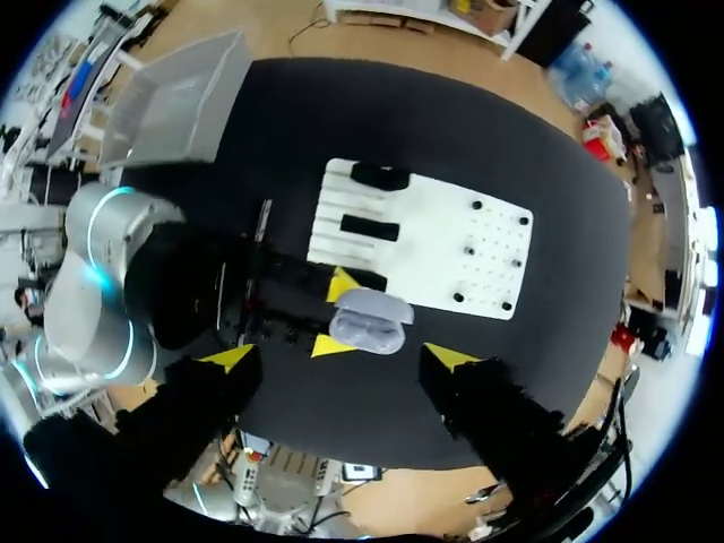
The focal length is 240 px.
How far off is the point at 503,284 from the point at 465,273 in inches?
2.53

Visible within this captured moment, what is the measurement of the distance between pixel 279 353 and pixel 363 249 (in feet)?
0.627

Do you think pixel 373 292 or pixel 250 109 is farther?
pixel 250 109

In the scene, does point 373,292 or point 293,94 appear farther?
point 293,94

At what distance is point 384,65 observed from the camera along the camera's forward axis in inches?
10.63

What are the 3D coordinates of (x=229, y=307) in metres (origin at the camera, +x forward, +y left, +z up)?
(0.160, 0.088, -0.032)

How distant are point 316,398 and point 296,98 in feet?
1.486

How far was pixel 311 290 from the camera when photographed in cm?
15.9

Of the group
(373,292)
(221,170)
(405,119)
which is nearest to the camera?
(373,292)

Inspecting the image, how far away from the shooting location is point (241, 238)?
15.9 centimetres

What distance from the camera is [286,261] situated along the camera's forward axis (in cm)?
16.0

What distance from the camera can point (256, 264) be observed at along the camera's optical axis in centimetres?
15.7

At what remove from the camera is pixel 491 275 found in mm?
277

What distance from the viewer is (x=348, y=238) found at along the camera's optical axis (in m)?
0.291

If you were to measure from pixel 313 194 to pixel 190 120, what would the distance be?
302 millimetres

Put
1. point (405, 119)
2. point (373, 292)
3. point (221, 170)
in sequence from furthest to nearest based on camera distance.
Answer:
point (221, 170) > point (405, 119) > point (373, 292)

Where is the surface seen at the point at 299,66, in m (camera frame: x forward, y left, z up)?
(0.282, 0.079, 0.319)

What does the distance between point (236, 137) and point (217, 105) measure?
0.063m

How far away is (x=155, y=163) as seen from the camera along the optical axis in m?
0.296

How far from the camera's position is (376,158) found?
11.28 inches

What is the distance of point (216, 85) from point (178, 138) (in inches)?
6.28

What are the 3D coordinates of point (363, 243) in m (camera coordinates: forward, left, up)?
(0.290, -0.019, 0.024)

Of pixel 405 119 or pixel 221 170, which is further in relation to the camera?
pixel 221 170
